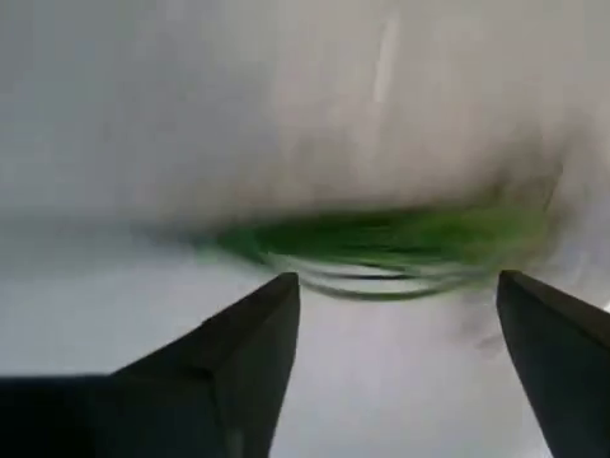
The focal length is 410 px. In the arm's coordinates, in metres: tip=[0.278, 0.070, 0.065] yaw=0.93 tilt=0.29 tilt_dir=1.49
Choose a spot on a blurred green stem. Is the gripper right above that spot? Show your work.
Blurred green stem: pixel (372, 242)
Spot straight below the gripper: (340, 234)
Error right in the picture ~ 0.014 m
Error up in the picture ~ -0.004 m
Picture right, in the arm's axes = (cos(yaw), sin(yaw)) = (cos(0.93), sin(0.93)) = (0.598, 0.802)
Picture up, in the arm's axes = (-sin(yaw), cos(yaw)) = (-0.802, 0.598)
Move = error right * picture right + error up * picture up = 0.014 * (0.598, 0.802) + (-0.004) * (-0.802, 0.598) = (0.012, 0.009) m
Goal = tip + move = (0.278, 0.070) + (0.012, 0.009) = (0.290, 0.079) m
Length of the move = sqrt(0.012**2 + 0.009**2) = 0.015 m
Lined up (within 0.02 m)? 0.015 < 0.02, so yes
